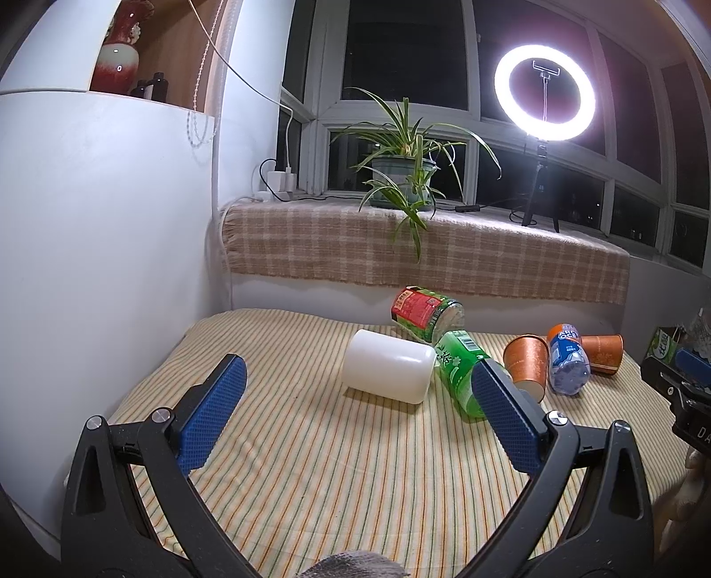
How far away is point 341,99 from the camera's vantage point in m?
1.044

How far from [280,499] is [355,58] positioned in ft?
4.850

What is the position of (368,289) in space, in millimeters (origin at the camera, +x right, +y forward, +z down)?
(22, 509, 14)

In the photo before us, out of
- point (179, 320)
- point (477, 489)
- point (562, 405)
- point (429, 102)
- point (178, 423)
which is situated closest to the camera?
point (178, 423)

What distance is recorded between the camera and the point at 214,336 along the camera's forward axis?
0.403 metres

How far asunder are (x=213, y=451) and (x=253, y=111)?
0.696 m

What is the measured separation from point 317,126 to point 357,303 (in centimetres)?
93.4

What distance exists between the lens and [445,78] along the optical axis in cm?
96.0

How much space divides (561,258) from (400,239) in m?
0.338

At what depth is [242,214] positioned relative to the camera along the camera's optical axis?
0.490m

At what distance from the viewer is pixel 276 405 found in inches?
11.06

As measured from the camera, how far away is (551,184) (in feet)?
1.611

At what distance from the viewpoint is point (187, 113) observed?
34.7 cm

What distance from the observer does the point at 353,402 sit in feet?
0.982

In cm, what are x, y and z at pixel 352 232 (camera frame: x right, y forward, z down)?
(-0.7, 47.5, -8.5)

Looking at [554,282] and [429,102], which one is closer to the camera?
[554,282]

